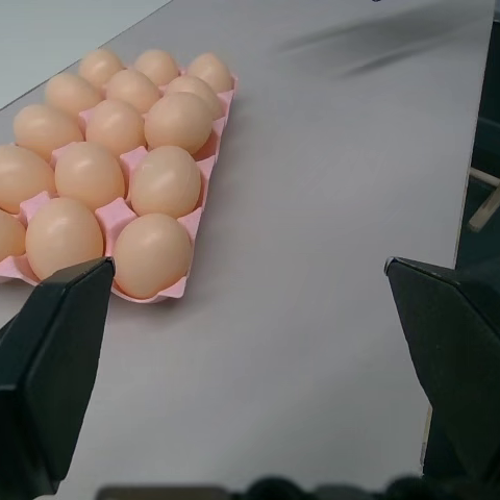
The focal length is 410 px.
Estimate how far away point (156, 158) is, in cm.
22.4
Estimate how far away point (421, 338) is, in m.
0.088
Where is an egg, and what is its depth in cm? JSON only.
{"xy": [152, 249], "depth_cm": 19.9}
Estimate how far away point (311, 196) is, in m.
0.277
